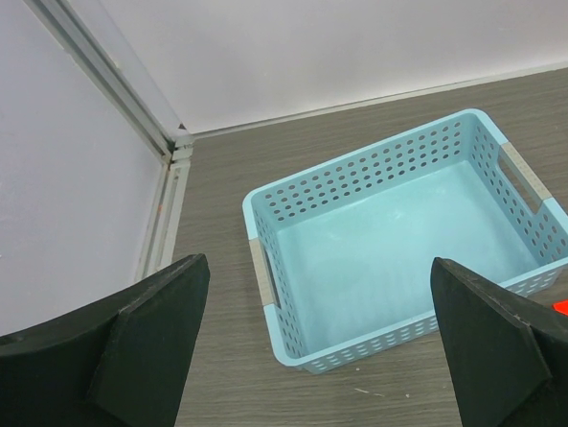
### Tell me the distance from the camera to the surface at (229, 231). (in centimeters)
Around 57.6 centimetres.

### Looking at this photo, what's the depth of the surface at (299, 115) (centimeters)?
66.3 centimetres or so.

### Is the light blue basket at (533, 189) more than 23 centimetres from where the picture was taken?
Yes.

### is the surface at (172, 185) closer than 40 centimetres to the camera
No.

### Compare the surface at (509, 264) with the surface at (467, 83): which one is closer to the camera?
The surface at (509, 264) is nearer.

